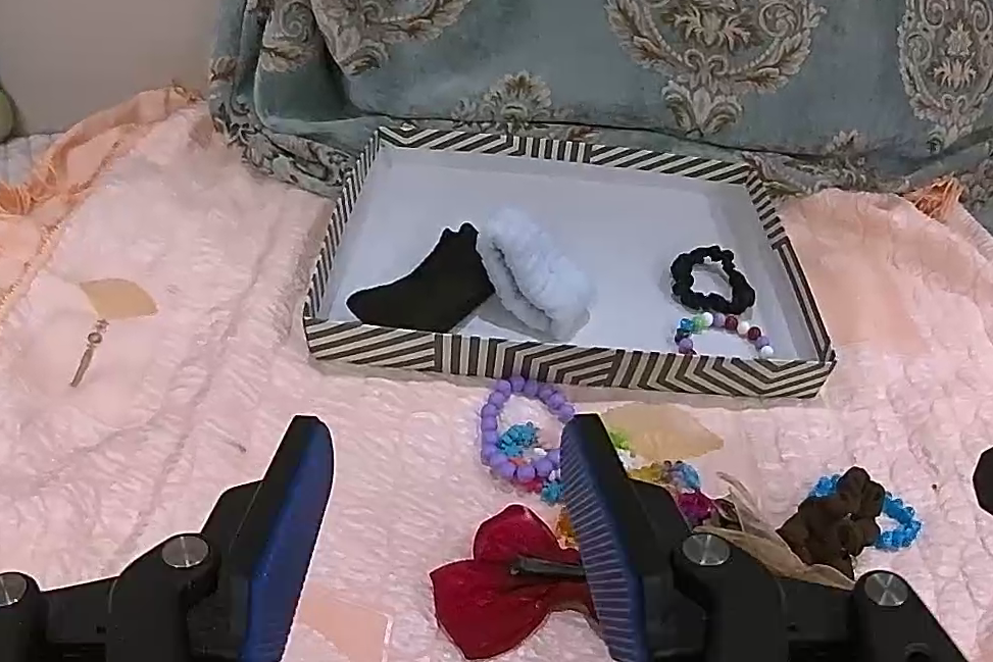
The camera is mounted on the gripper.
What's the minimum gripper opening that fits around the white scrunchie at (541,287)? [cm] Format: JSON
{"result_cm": 5.0}
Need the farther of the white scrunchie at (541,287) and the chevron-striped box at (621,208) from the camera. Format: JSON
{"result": "chevron-striped box"}
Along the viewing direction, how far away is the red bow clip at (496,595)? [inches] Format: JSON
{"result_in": 9.6}
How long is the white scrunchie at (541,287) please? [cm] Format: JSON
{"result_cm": 9.0}
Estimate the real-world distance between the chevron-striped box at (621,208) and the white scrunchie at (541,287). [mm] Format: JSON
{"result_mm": 156}
